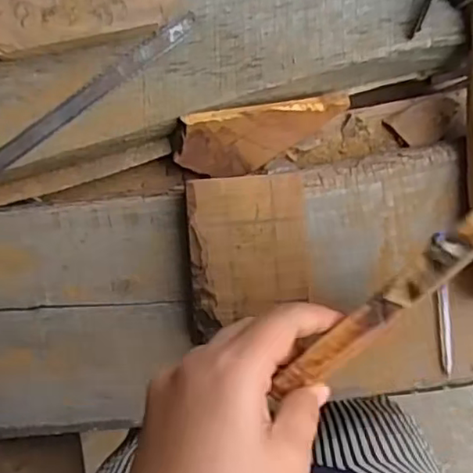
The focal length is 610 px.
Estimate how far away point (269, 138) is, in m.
0.565
